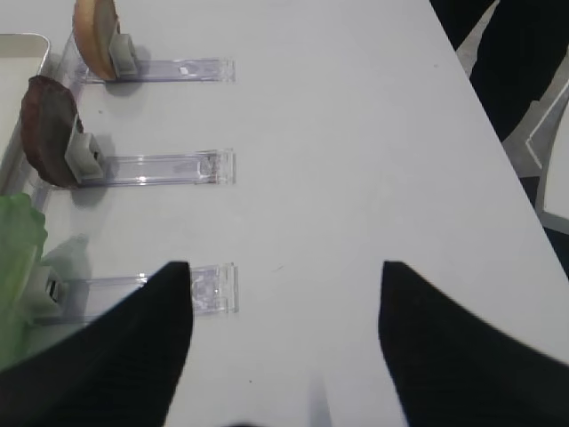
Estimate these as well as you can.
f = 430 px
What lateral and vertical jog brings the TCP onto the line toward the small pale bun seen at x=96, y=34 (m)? Left 0.177 meters; up 0.061 meters.
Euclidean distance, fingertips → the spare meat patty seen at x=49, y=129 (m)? 0.294 meters.
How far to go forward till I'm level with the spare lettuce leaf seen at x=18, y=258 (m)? 0.153 meters.
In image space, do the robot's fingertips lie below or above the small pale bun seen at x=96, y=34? Below.
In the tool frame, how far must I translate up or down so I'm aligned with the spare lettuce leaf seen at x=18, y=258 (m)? Down 0.075 meters.
